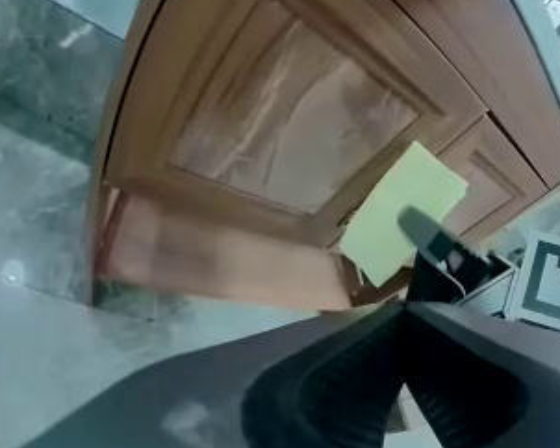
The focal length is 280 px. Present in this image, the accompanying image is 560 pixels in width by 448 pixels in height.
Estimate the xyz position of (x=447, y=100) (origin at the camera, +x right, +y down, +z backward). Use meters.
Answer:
(0.142, -0.109, -0.199)

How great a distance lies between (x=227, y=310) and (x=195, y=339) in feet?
0.310

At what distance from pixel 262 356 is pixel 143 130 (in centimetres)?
22.3

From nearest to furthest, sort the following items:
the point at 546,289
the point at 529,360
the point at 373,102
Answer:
the point at 529,360 < the point at 546,289 < the point at 373,102

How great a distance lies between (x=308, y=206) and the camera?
13.01 inches

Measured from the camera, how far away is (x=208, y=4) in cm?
15.6

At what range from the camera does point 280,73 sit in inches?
7.86

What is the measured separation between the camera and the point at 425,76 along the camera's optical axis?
0.183 metres

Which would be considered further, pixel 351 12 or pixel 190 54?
pixel 190 54

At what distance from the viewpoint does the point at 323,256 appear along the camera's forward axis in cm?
73.0

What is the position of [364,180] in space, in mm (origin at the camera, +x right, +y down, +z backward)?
(89, -46, -291)

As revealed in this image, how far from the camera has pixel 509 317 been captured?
5.44 inches

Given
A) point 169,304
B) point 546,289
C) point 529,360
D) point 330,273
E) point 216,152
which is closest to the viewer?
point 529,360

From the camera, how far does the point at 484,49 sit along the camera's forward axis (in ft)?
0.498

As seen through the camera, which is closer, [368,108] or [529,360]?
[529,360]

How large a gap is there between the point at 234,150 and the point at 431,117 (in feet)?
0.612

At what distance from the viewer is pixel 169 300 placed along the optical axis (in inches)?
24.83

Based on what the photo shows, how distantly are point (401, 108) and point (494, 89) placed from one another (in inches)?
3.67

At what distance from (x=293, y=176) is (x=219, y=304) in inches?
18.62

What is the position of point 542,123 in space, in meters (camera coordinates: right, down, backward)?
(0.284, -0.107, -0.203)

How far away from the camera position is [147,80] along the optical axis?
20.2 cm

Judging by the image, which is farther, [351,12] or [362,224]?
[362,224]

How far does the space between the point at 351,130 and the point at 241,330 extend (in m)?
0.572
